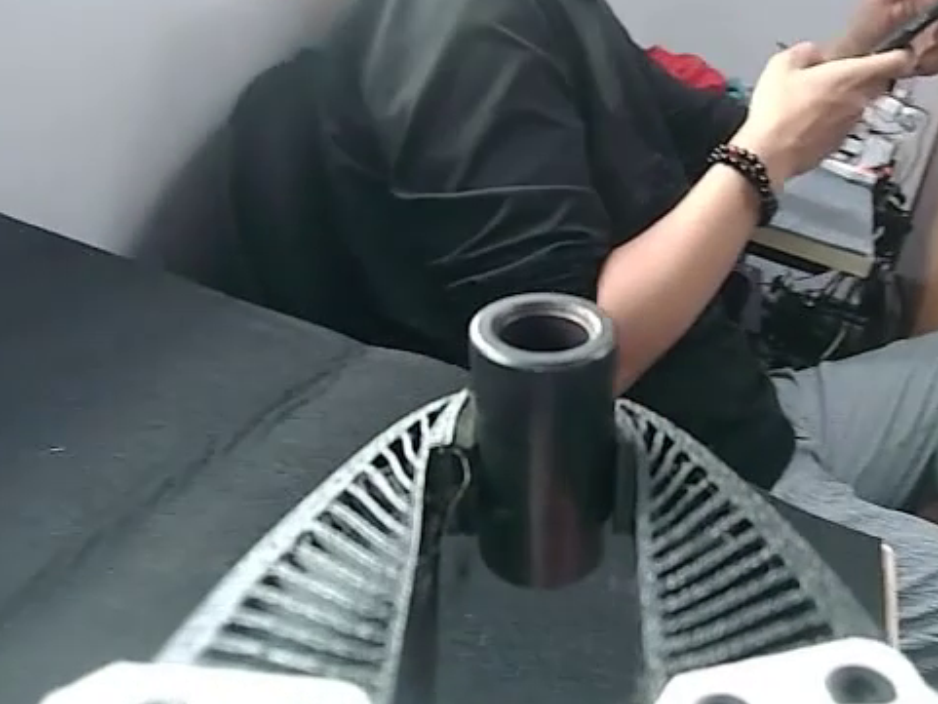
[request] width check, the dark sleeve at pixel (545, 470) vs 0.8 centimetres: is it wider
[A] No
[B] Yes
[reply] [B] Yes
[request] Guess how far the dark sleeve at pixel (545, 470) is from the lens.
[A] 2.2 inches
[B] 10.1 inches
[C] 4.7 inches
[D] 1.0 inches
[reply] [C] 4.7 inches
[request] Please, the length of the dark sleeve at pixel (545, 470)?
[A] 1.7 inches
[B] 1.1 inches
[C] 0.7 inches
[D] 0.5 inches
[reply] [A] 1.7 inches
